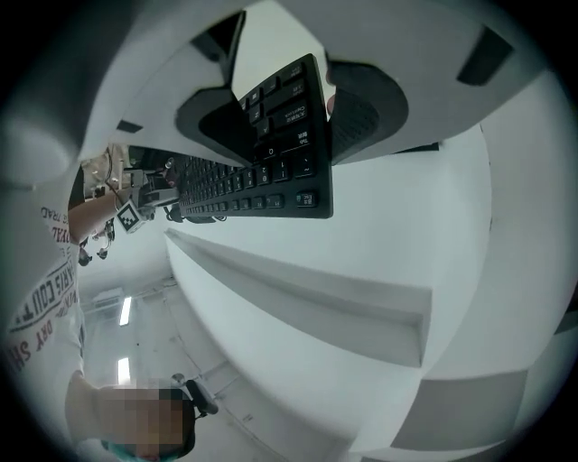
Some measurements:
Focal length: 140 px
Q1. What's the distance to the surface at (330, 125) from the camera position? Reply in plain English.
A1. 0.073 metres or so.

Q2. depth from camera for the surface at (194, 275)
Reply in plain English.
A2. 1.189 metres.

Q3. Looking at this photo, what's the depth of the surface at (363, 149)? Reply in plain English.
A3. The depth is 0.058 metres.

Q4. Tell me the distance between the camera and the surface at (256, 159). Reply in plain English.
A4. Depth: 0.100 metres.

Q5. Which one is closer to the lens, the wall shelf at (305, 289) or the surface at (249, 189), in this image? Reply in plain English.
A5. I'd say the surface at (249, 189).

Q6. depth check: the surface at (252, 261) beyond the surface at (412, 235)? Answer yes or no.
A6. Yes

